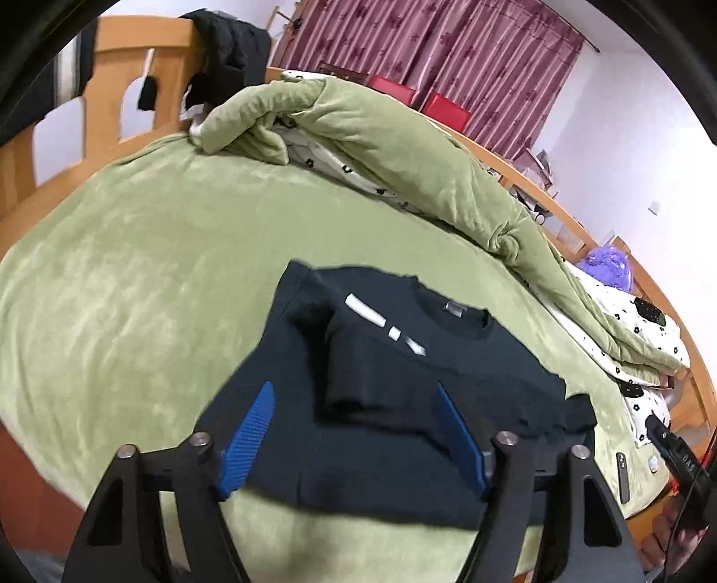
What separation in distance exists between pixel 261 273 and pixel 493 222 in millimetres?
643

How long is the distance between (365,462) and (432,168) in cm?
64.1

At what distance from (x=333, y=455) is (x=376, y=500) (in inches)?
2.29

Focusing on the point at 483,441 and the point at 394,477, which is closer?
the point at 483,441

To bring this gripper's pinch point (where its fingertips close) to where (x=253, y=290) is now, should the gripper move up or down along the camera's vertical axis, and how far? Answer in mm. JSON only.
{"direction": "up", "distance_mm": 62}

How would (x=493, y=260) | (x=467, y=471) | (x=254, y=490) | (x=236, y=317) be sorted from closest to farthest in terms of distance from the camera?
(x=467, y=471) < (x=254, y=490) < (x=236, y=317) < (x=493, y=260)

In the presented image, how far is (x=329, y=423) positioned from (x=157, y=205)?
1.485 ft

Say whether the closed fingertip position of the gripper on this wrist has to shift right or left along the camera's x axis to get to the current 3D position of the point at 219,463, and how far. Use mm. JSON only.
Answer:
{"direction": "left", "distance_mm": 37}

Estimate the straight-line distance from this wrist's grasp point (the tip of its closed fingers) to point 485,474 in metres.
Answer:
0.08

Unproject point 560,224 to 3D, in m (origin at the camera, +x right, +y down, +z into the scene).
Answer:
(1.454, -0.615, 1.468)

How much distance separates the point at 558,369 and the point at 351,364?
0.54 metres

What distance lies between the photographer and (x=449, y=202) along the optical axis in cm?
63.2

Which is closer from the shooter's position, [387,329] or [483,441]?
[483,441]

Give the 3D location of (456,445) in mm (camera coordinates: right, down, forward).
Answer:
(35, 46, 83)

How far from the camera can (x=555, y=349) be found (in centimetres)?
54.1

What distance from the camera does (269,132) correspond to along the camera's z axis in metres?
0.56

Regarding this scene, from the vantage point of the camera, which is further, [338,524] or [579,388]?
[579,388]

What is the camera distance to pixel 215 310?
11.30 inches

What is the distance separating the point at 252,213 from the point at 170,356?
0.30 m

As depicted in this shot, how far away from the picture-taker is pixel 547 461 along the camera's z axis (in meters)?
0.06

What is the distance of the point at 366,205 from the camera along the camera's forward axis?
621 mm

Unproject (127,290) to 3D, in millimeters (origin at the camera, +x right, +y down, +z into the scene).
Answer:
(-272, -26, 247)

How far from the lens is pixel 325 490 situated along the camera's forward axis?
0.637 ft

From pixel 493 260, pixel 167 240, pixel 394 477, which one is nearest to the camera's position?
pixel 394 477

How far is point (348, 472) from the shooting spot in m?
0.21

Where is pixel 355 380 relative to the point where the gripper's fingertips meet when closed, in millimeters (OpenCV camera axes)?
(1, 17, 75)

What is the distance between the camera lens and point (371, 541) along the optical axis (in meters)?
0.18
